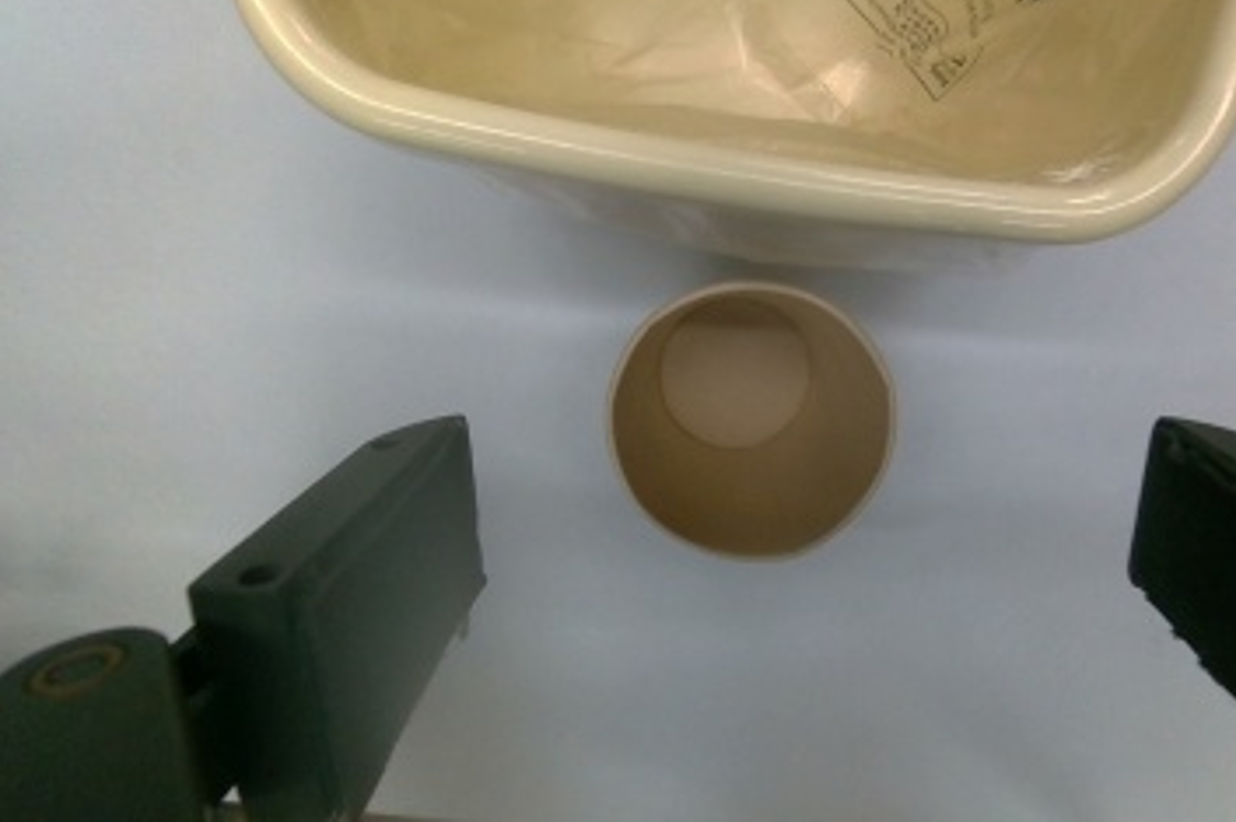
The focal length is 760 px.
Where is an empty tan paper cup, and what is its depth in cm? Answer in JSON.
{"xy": [751, 417], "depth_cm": 26.9}
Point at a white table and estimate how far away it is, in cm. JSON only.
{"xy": [201, 299], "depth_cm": 25.7}
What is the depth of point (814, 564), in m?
0.289
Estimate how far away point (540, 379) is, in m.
0.268
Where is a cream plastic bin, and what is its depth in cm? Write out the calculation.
Pixel: (747, 180)
Edges: (351, 124), (1234, 124)
Size in the image = 1234 - 351 = 883 px
Actual size ≈ 13.6 cm
Depth = focal length * actual size / size in the image = 760 * 13.6 / 883 = 11.7 cm
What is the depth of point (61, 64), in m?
0.240
